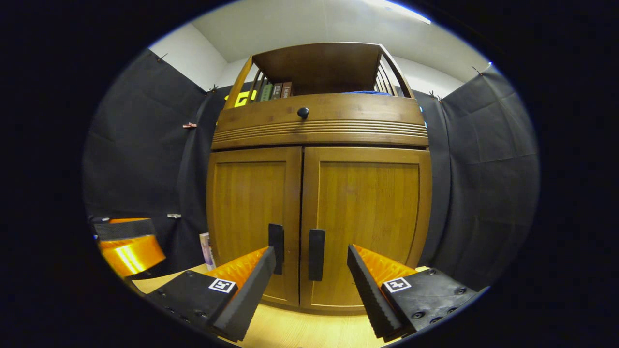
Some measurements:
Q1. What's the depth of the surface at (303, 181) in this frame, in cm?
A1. That's 31.1 centimeters.

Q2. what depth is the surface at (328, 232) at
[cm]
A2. The camera is 29.4 centimeters from the surface at (328, 232).

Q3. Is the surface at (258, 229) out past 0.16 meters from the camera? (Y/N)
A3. Y.

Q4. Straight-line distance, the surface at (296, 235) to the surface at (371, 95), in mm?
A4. 404 millimeters or so.

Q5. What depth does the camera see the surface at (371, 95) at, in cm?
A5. About 30.8 centimeters.

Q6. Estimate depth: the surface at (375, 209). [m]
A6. 0.278 meters, roughly.

